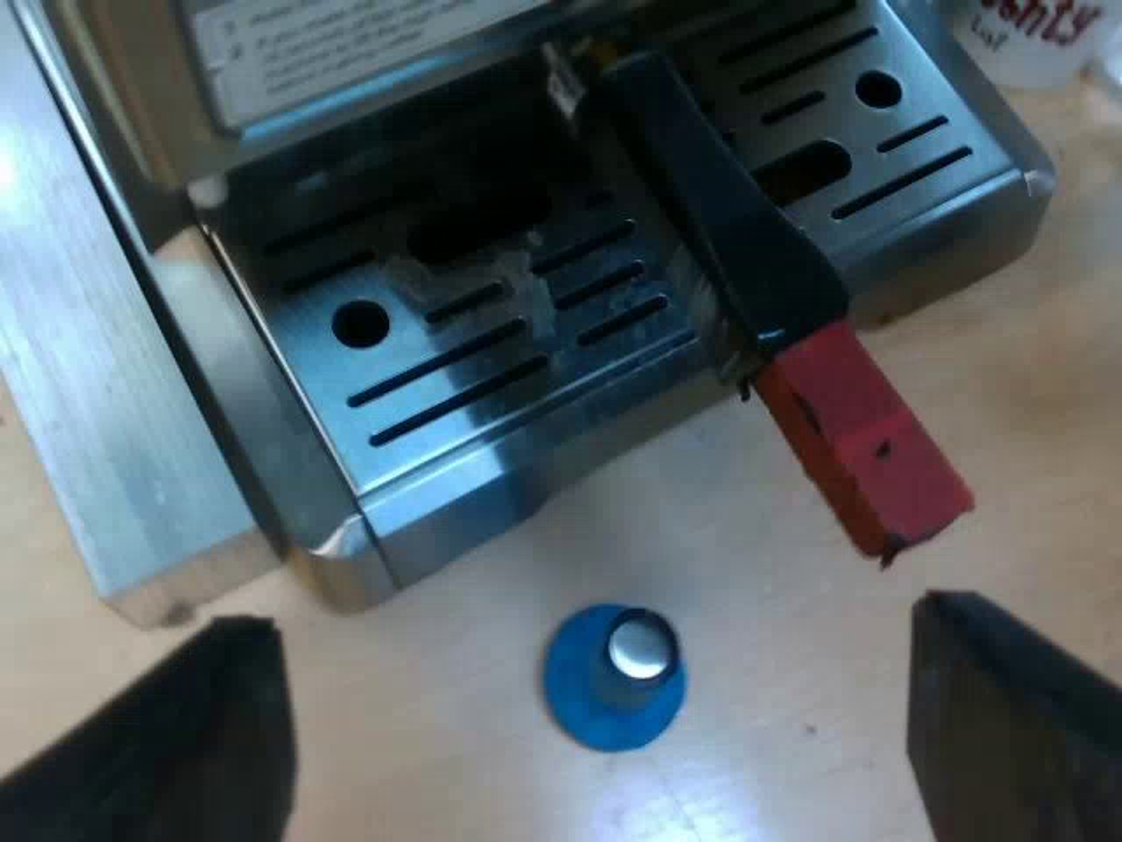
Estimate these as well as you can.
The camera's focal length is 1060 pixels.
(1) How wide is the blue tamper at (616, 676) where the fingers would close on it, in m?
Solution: Around 0.05 meters
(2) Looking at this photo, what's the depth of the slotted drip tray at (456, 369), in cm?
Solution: Around 36 centimeters
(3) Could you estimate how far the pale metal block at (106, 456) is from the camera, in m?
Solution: Around 0.34 meters
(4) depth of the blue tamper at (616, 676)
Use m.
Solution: Around 0.32 meters
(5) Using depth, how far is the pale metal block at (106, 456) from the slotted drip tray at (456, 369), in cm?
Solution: Around 11 centimeters
